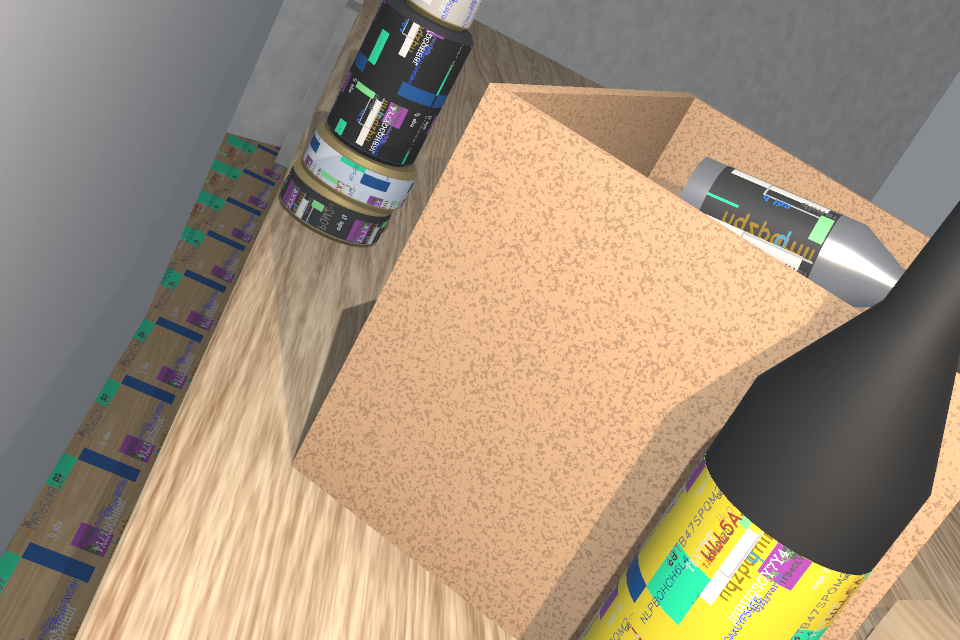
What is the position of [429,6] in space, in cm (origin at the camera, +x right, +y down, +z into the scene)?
(-3.6, -22.3, 82.7)

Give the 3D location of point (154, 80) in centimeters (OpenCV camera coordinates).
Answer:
(-28.4, -20.9, 101.3)

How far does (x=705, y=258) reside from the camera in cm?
49.0

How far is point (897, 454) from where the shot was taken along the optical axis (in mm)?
406

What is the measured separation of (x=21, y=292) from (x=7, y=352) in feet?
0.273

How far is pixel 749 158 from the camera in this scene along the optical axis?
2.760 feet

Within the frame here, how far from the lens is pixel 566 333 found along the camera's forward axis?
1.707ft

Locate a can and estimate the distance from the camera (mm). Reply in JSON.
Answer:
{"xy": [356, 173], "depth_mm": 857}

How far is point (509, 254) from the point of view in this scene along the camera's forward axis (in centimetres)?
52.5

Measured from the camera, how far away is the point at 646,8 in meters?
4.278

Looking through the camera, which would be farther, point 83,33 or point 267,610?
point 83,33

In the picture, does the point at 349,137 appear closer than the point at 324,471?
No

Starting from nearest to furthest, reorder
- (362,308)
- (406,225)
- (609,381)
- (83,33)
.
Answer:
1. (609,381)
2. (83,33)
3. (362,308)
4. (406,225)

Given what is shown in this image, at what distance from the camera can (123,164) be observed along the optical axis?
3.484ft

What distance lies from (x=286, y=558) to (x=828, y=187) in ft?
1.612

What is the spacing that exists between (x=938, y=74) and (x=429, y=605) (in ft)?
17.862

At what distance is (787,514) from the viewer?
41.4 cm

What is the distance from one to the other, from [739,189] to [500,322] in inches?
10.05
